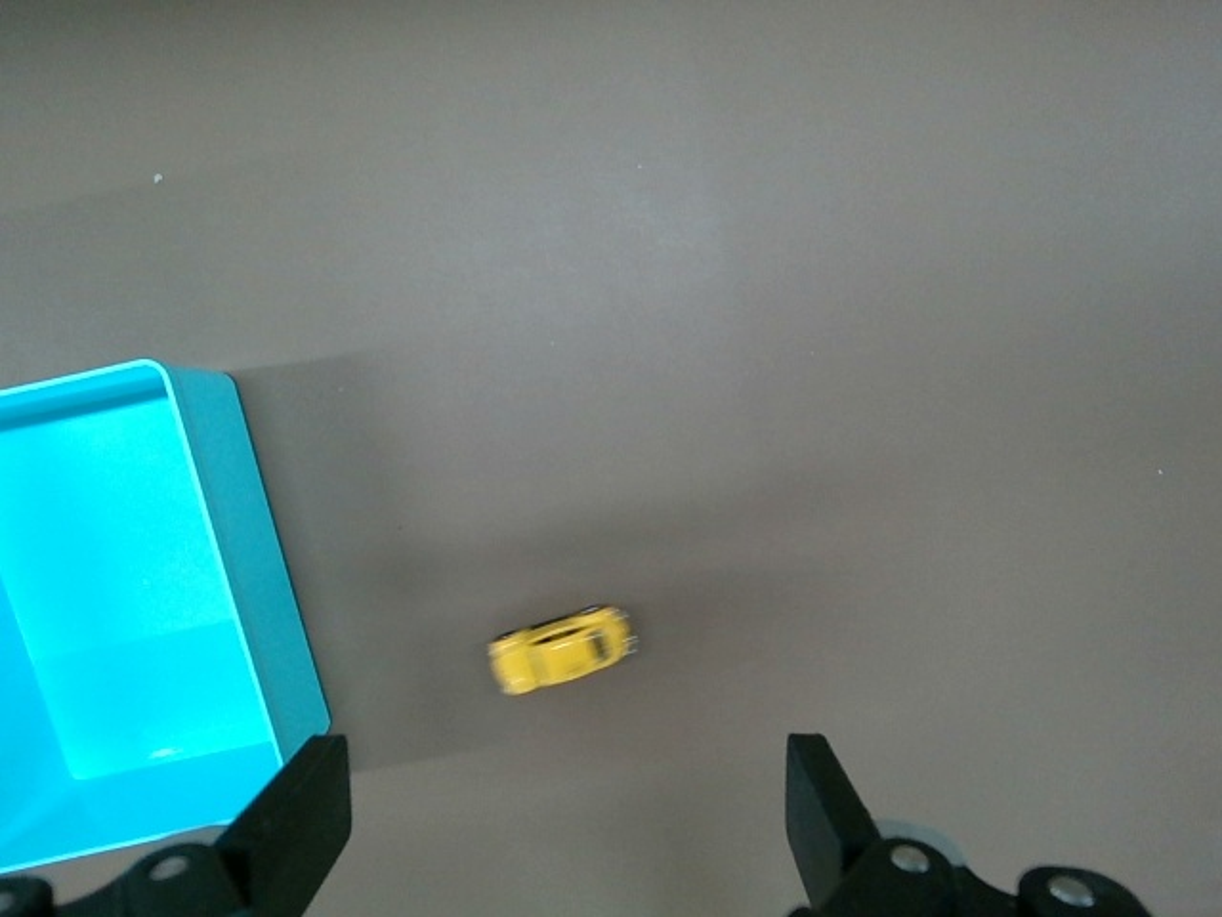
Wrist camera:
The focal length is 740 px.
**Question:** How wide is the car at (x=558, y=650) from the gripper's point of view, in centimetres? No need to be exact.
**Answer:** approx. 5 cm

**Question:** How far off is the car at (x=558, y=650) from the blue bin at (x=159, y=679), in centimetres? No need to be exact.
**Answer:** approx. 33 cm

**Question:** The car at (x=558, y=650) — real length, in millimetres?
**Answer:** approx. 112 mm

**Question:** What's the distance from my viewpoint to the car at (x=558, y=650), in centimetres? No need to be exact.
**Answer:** approx. 56 cm

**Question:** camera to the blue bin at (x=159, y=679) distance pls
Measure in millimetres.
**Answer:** approx. 599 mm

